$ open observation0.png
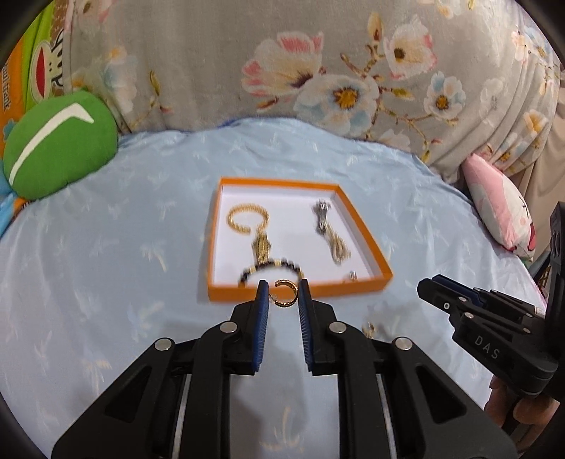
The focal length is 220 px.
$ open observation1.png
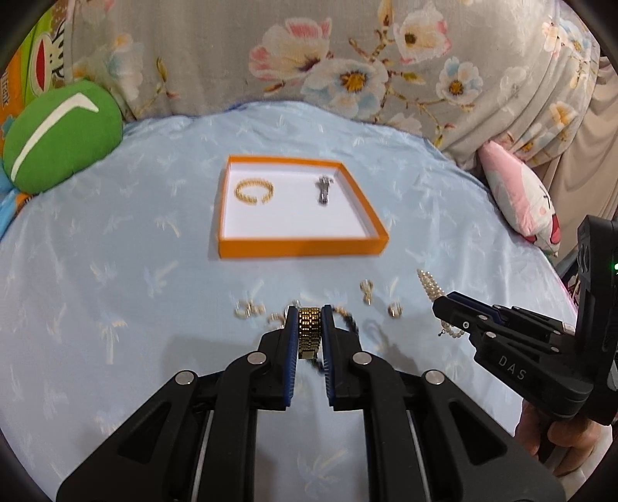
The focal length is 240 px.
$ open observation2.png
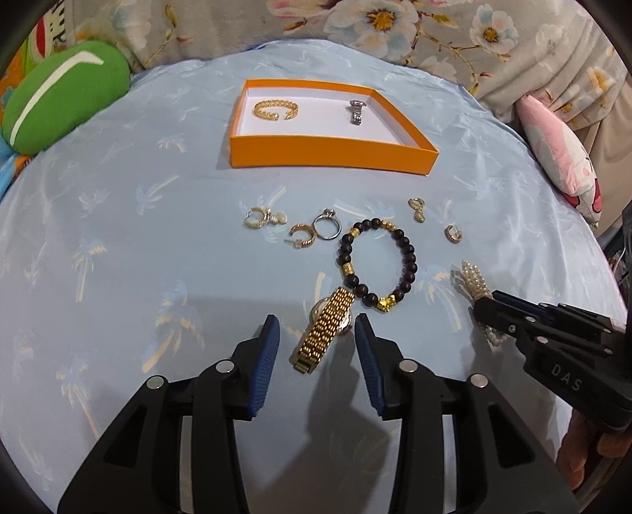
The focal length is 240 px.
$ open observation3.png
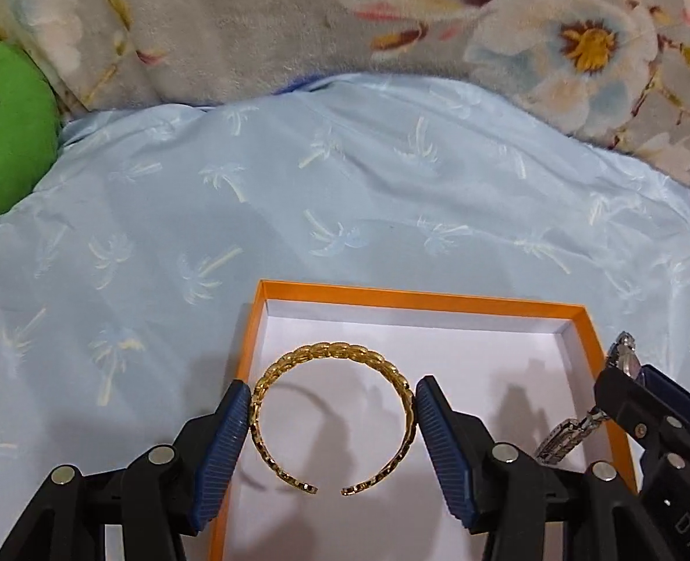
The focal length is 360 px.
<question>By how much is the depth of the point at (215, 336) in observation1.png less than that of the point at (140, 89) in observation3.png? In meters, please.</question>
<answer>0.128</answer>
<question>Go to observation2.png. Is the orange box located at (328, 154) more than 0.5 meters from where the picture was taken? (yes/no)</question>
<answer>no</answer>
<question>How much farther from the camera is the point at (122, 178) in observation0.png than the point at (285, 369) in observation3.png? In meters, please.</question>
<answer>0.204</answer>
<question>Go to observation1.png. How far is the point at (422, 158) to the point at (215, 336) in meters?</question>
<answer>0.655</answer>
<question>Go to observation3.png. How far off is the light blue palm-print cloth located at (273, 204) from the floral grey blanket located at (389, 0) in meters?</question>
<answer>0.222</answer>
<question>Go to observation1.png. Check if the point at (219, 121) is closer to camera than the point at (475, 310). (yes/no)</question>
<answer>no</answer>
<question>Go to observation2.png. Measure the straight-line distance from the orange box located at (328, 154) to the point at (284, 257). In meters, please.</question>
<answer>0.111</answer>
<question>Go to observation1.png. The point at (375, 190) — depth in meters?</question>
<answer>0.439</answer>
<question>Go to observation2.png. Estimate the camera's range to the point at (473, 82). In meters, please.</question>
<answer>0.459</answer>
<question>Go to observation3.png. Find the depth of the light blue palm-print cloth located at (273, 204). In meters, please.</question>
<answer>0.263</answer>
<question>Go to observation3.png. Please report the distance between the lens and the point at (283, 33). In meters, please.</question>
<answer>0.290</answer>
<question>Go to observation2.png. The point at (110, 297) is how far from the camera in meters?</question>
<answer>0.117</answer>
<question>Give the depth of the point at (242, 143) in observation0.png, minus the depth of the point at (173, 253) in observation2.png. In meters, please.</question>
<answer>0.321</answer>
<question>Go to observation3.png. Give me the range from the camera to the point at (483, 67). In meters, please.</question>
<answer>0.302</answer>
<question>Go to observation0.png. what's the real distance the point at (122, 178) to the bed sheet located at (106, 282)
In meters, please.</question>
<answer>0.247</answer>
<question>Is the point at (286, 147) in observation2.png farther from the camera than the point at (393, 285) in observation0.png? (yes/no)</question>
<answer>no</answer>
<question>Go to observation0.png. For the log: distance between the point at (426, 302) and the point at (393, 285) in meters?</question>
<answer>0.058</answer>
